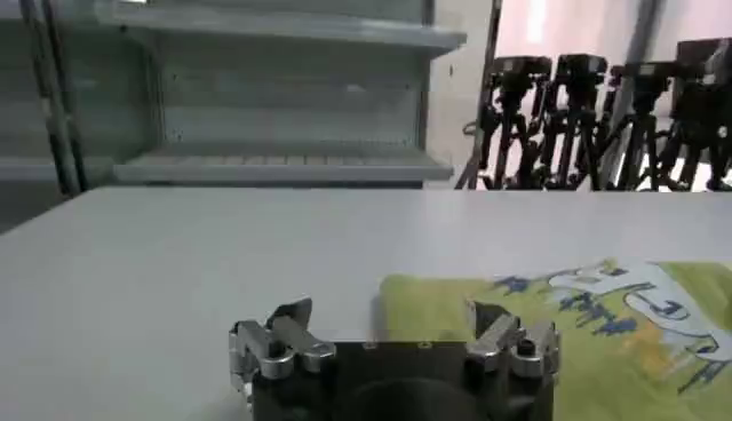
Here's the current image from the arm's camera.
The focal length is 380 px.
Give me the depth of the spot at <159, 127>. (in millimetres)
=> The camera is 1215 mm from the spot at <159, 127>.
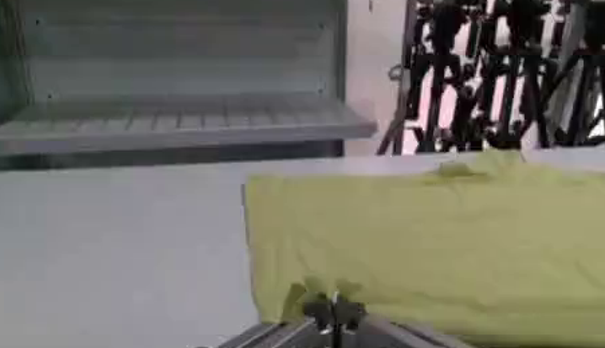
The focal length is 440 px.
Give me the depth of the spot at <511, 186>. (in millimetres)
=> The camera is 553 mm from the spot at <511, 186>.
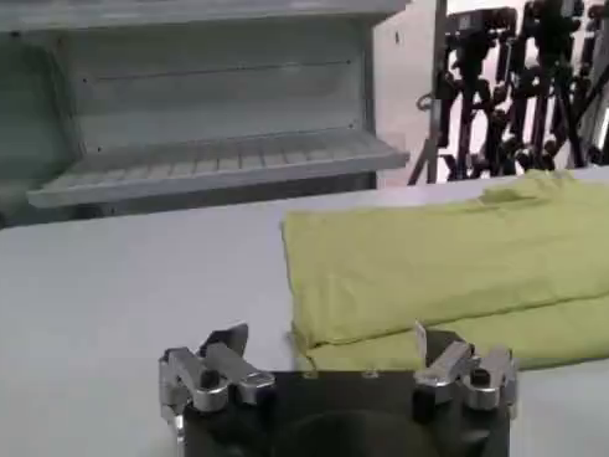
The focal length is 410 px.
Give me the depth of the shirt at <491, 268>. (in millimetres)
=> The camera is 365 mm from the shirt at <491, 268>.
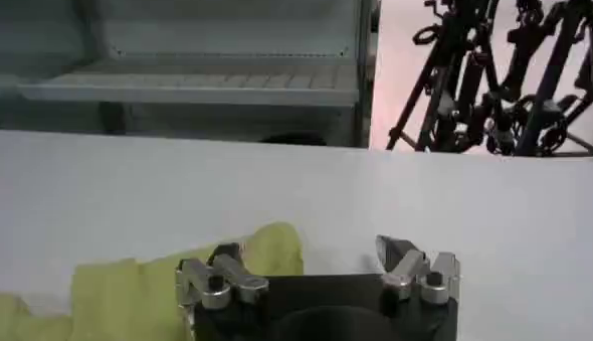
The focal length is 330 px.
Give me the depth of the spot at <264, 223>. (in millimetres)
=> The camera is 252 mm from the spot at <264, 223>.
